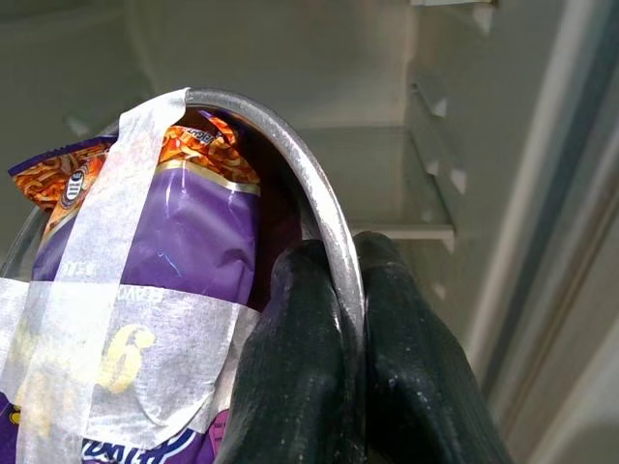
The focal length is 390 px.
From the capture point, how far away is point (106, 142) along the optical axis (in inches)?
5.44

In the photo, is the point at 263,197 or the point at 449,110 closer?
the point at 263,197

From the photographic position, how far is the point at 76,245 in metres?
0.116

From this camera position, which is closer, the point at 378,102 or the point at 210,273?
the point at 210,273

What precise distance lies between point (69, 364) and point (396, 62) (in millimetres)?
479

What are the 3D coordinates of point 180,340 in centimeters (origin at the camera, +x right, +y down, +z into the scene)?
(-3.1, 2.8, 9.8)

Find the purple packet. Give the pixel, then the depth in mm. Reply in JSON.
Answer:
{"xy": [183, 241], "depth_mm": 102}

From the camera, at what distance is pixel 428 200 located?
1.366 ft

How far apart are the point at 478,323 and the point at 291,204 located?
0.229 m

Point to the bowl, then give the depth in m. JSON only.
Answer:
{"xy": [319, 193], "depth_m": 0.084}

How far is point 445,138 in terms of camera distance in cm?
35.7

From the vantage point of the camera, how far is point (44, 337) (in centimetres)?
11.0

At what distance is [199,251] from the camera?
0.336 feet

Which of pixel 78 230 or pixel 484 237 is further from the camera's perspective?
pixel 484 237

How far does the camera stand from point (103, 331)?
0.100 metres

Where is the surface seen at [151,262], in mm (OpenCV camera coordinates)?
(-40, 9, 100)

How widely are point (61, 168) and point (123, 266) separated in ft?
0.211

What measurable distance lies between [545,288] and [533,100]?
100mm

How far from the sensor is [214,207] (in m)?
0.107
